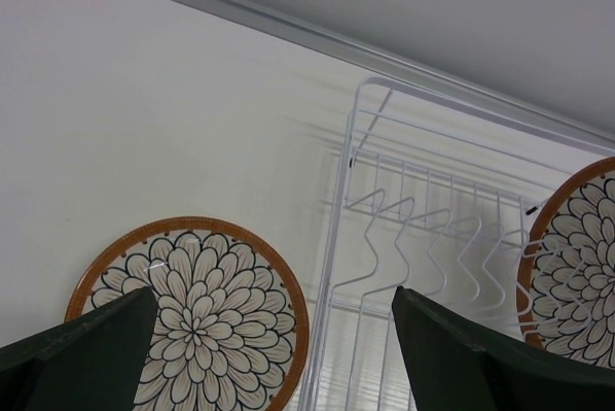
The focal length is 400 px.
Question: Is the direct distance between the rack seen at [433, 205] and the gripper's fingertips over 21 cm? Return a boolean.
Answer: True

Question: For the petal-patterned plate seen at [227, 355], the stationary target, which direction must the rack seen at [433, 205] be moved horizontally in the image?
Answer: left

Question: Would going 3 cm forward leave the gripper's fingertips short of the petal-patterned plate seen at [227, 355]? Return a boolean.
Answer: True

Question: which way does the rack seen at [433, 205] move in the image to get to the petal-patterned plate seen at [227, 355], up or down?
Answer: down

